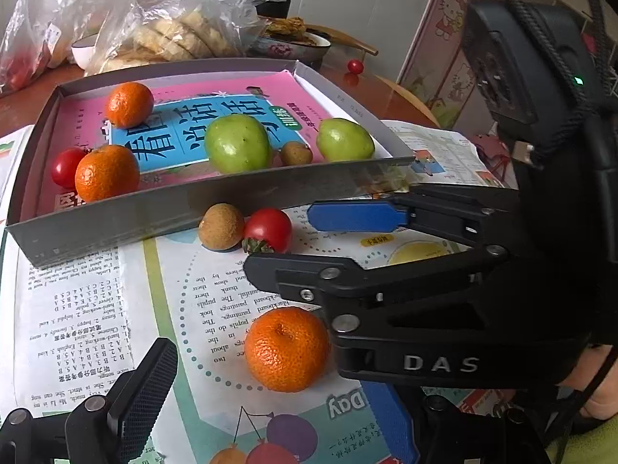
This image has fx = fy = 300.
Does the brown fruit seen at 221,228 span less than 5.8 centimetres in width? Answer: Yes
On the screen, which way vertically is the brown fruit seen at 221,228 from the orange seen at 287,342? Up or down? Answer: Up
